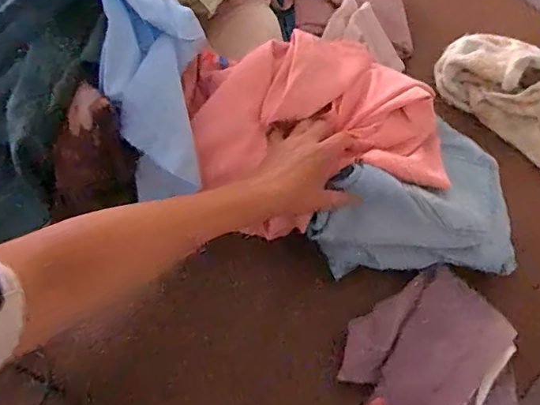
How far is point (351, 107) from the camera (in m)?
0.55
